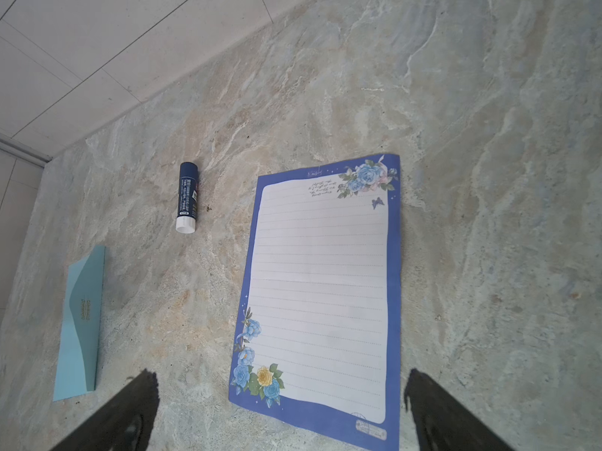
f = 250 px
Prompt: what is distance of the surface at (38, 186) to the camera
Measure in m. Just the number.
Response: 0.668

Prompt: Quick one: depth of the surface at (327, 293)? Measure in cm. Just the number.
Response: 25.4

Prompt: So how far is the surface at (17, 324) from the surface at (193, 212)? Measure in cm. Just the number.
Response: 51.4

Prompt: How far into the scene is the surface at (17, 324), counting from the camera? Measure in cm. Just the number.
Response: 47.7

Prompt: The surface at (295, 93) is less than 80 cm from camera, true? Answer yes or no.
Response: Yes

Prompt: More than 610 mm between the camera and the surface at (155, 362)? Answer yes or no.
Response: No

